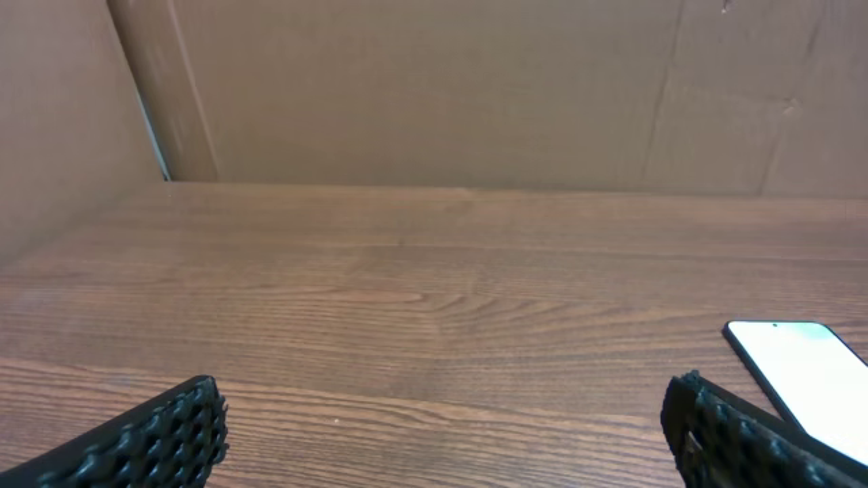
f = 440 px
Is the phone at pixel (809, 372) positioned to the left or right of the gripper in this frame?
Right
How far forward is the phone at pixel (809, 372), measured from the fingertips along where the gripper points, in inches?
6.4 inches
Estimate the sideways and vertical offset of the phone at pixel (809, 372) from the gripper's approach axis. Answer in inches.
10.2 inches right, 5.5 inches down
